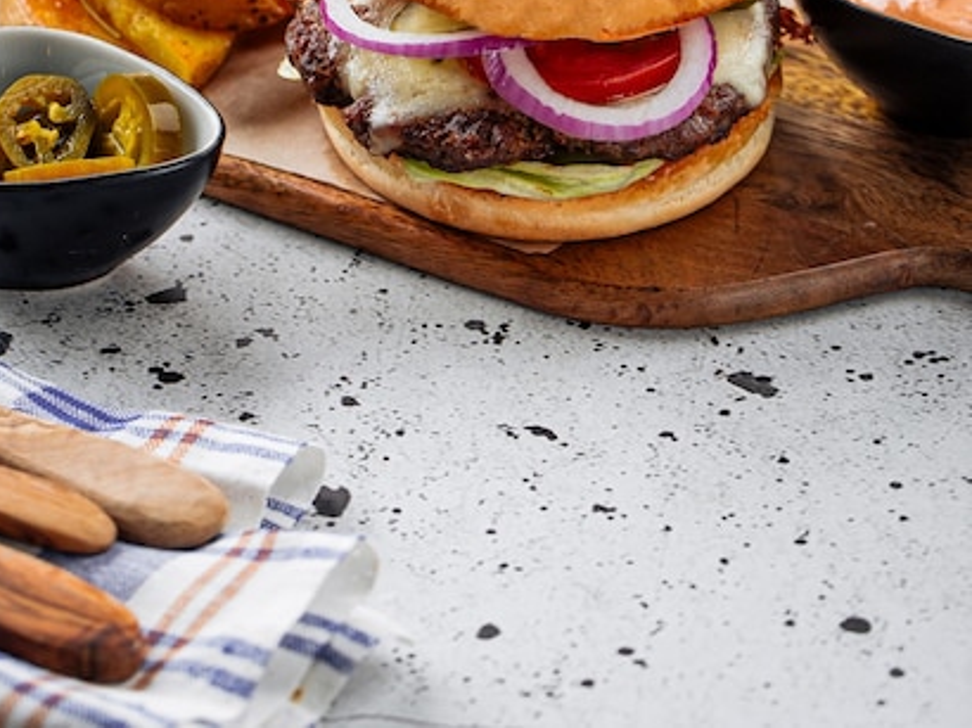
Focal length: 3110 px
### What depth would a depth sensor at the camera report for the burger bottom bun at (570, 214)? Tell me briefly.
About 755 mm.

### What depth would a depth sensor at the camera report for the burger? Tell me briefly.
About 738 mm.

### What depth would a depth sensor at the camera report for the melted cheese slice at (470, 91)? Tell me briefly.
About 753 mm.

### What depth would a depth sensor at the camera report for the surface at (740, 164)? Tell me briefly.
About 778 mm.

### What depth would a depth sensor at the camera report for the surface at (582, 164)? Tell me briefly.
About 750 mm.

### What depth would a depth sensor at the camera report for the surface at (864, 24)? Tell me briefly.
About 771 mm.

